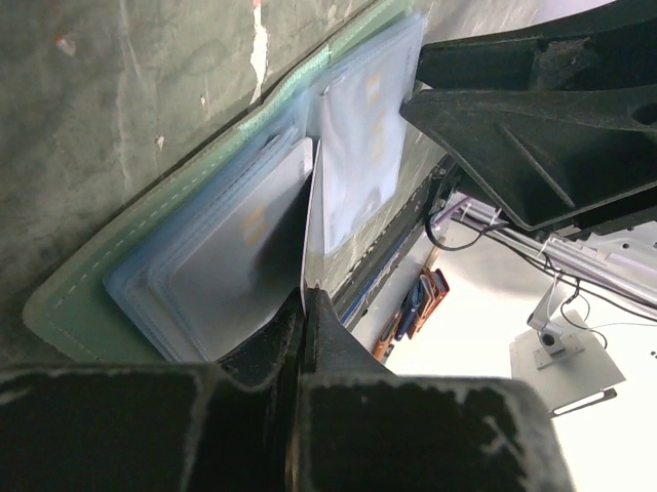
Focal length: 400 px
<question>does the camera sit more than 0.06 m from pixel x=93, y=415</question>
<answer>no</answer>
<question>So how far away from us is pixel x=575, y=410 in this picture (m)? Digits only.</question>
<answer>0.667</answer>
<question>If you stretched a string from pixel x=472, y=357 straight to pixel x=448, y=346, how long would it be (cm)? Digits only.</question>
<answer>6.5</answer>
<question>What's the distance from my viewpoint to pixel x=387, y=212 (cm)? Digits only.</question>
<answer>29.7</answer>
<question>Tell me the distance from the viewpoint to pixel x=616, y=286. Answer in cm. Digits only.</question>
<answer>75.3</answer>
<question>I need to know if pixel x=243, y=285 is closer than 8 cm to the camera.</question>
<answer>no</answer>
